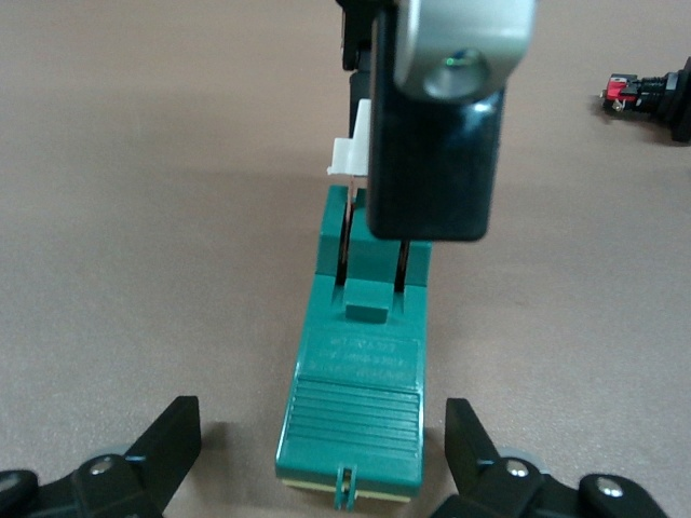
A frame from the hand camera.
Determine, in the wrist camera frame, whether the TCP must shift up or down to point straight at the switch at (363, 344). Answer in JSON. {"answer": "up"}
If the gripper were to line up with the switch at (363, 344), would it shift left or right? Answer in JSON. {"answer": "right"}
